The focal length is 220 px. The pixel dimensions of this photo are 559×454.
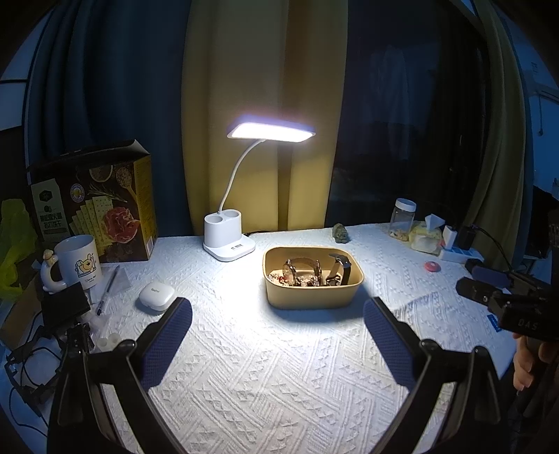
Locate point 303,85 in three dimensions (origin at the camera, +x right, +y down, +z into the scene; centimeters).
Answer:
(6.0, -33.8, 38.5)

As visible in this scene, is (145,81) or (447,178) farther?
(447,178)

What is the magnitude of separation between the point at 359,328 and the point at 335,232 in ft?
0.99

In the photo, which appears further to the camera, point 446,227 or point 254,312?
point 446,227

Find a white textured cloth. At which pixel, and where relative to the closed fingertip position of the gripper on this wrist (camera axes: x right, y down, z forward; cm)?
[279, 366], offset (0.4, 13.0, 11.0)

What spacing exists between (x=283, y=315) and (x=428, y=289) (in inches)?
12.86

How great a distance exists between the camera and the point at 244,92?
1.219 feet

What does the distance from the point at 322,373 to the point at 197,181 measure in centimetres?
47.8

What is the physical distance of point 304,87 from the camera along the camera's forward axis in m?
0.39

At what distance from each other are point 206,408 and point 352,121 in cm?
72.1

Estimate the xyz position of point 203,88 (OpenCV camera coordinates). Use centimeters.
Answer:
(-15.8, -32.4, 36.1)

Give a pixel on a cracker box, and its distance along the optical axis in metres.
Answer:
(94, 206), 0.310 metres

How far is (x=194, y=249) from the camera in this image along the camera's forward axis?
467 mm

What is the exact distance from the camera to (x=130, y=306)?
0.944 ft

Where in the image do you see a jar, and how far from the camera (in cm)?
(403, 219), 54.7 cm

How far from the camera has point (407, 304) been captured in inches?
13.16

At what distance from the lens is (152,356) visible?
0.203 ft

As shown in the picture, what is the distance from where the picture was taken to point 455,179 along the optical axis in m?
0.80

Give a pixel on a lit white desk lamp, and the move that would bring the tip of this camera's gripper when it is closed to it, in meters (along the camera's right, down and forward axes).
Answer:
[230, 244], offset (-0.104, -0.020, 0.348)

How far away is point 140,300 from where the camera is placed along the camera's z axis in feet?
1.00

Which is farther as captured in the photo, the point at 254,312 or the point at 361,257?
the point at 361,257
